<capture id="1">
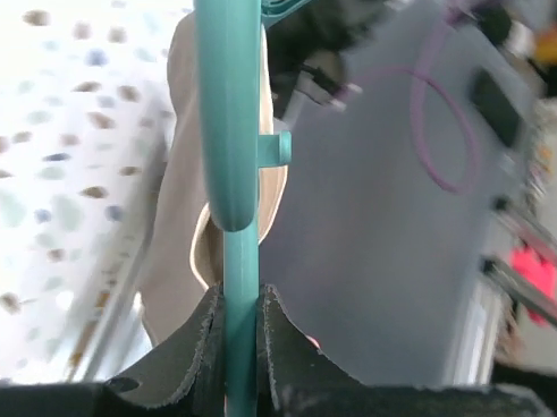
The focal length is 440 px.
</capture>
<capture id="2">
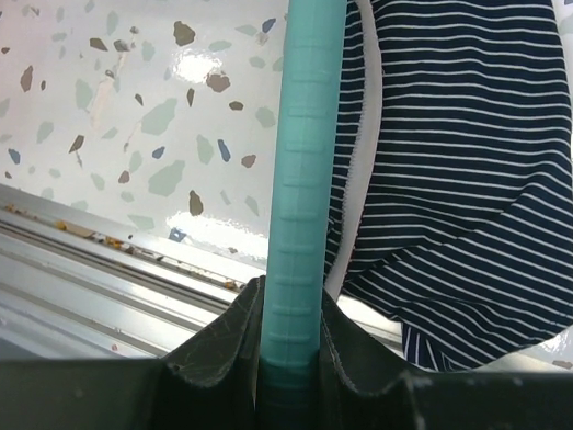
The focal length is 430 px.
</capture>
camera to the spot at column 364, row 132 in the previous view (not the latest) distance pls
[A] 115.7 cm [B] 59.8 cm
B
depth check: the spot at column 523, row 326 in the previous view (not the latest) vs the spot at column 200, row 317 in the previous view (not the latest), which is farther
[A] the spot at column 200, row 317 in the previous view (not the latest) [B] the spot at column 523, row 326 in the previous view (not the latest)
B
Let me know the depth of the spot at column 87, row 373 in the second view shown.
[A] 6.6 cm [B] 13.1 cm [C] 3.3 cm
C
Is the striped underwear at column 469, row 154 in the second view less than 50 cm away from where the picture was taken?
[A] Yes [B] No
A
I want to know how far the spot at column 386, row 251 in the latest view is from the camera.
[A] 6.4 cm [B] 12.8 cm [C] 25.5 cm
C
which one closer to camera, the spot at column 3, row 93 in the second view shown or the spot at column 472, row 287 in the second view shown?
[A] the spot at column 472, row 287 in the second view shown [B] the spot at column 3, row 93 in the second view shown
A
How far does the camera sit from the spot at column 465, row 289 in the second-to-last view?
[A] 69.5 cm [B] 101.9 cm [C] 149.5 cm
A
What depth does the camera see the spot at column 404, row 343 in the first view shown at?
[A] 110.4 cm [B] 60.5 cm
B
